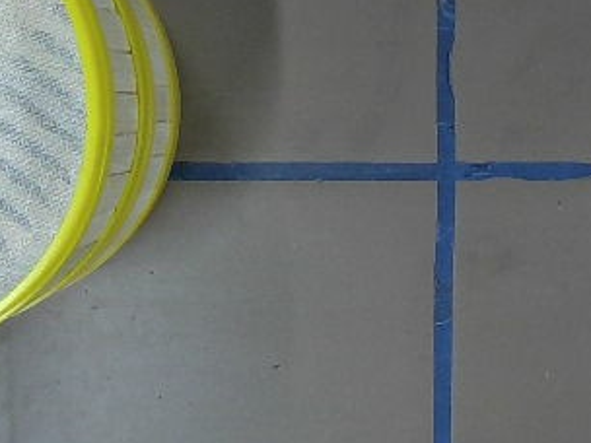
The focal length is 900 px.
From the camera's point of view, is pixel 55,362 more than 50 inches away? No
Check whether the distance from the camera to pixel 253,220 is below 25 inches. Yes
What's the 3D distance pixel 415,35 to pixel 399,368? About 7 inches
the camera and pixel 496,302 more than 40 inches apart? No
